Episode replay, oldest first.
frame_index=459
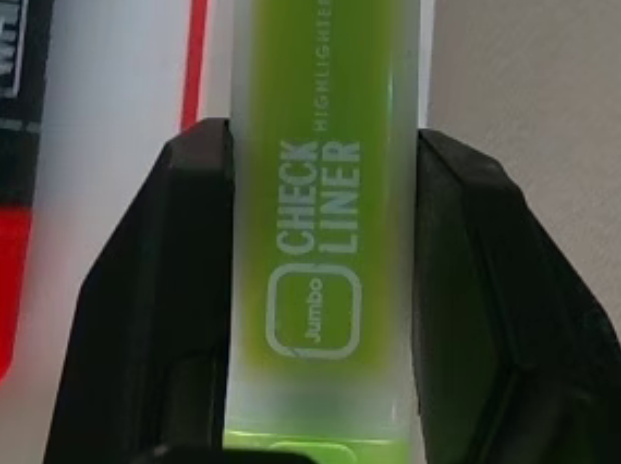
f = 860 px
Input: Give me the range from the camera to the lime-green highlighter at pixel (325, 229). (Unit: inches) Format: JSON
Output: {"estimate_in": 4.3}
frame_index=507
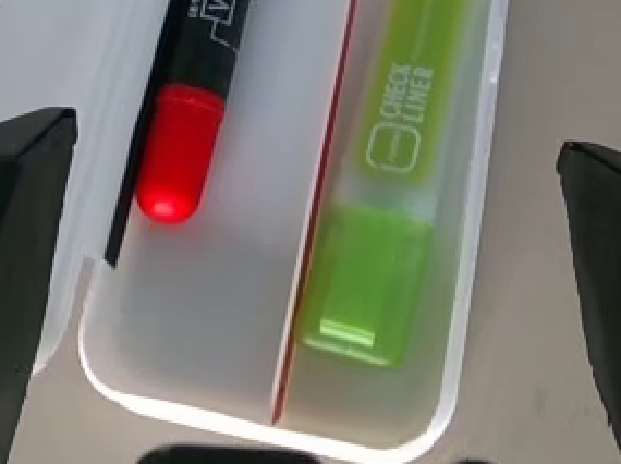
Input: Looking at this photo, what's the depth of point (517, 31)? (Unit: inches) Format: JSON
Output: {"estimate_in": 9.0}
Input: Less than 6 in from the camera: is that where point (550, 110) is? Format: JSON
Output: {"estimate": false}
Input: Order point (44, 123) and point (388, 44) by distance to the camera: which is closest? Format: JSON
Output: {"estimate": "point (44, 123)"}
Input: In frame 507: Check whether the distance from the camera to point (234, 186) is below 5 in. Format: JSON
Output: {"estimate": false}
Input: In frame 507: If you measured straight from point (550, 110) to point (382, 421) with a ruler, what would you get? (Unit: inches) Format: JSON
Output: {"estimate_in": 3.5}
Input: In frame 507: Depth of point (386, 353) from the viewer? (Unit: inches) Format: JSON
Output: {"estimate_in": 7.9}
